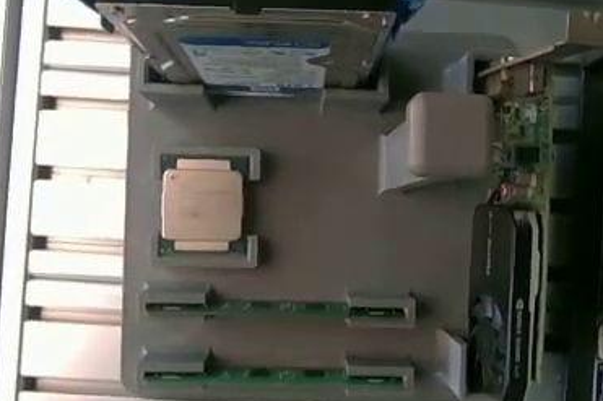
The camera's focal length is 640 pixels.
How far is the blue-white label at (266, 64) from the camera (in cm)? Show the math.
Actual size: about 5.8 cm
Opposite edges: (191, 62), (323, 67)
Apparent size = sqrt((323 - 191)^2 + (67 - 62)^2) = 132 px
Depth = focal length * actual size / apparent size = 640 * 5.8 / 132 = 28.1 cm
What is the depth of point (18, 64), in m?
0.368
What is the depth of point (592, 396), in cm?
35.2
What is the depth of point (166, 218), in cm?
34.2
